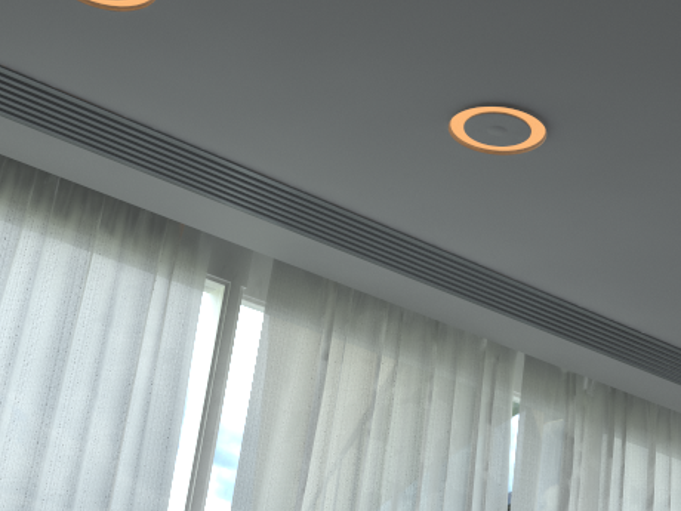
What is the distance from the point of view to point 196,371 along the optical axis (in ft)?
13.9

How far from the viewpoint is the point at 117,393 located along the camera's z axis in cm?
394

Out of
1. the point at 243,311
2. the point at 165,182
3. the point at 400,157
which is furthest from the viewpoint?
the point at 243,311

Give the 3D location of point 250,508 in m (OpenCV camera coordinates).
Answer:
(-0.27, 0.78, 4.05)

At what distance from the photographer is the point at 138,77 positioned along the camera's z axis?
3.29 metres

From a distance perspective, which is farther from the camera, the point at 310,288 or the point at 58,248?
the point at 310,288

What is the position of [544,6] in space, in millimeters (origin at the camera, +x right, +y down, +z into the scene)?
(434, -530, 2767)

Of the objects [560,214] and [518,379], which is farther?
[518,379]

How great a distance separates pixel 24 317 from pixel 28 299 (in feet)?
0.18

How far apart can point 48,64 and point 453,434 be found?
2.06m

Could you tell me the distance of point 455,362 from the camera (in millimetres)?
4647

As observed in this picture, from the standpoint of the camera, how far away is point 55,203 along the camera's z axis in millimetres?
4029

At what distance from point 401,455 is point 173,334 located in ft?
2.98

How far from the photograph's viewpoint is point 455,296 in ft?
14.3

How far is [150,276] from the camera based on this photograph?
13.4ft

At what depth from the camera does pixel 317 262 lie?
14.0 ft

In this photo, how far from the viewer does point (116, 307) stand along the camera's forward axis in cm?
403

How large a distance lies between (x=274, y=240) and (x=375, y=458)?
830mm

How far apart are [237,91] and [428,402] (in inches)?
64.1

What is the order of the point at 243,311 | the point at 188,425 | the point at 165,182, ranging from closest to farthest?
the point at 165,182 < the point at 188,425 < the point at 243,311

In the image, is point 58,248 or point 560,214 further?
point 58,248

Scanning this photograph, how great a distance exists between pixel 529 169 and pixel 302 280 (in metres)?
1.17

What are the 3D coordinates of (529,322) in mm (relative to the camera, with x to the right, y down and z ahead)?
(650, 229, 4478)
